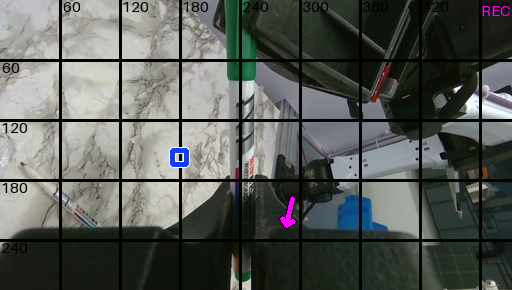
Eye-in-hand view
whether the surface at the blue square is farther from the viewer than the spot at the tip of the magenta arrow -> Yes
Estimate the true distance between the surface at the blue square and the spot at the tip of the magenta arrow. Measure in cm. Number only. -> 37.2
